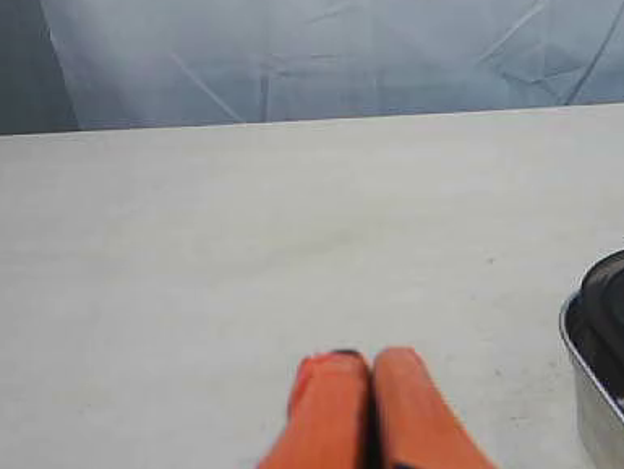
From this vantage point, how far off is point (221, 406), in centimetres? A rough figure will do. approximately 40 centimetres
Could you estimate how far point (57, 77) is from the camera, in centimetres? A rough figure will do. approximately 76 centimetres
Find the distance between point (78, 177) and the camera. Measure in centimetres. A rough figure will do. approximately 63 centimetres
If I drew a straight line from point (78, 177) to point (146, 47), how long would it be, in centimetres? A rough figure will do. approximately 17 centimetres
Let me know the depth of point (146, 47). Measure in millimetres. approximately 735 millimetres
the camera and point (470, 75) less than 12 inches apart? no
